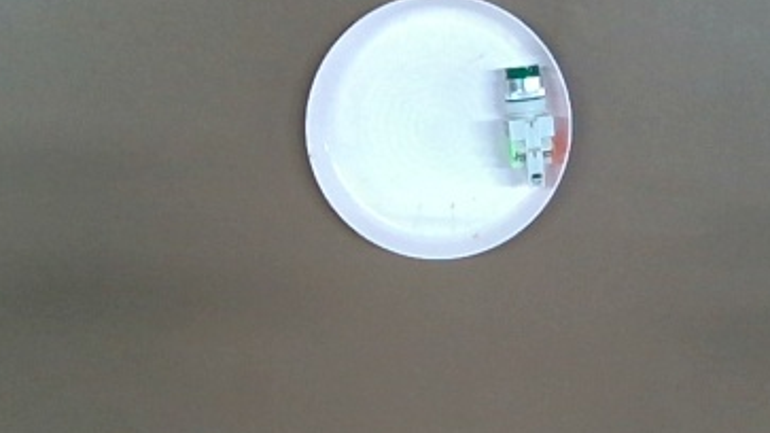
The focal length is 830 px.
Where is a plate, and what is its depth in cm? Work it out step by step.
Pixel: (404, 124)
Edge pixels: (306, 126), (571, 126)
Size in pixels = 571 - 306 = 265 px
Actual size ~ 18.5 cm
Distance from the camera = focal length * actual size / size in pixels = 830 * 18.5 / 265 = 57.9 cm
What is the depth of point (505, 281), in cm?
60.9
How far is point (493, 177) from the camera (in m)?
0.59
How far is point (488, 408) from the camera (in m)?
0.63
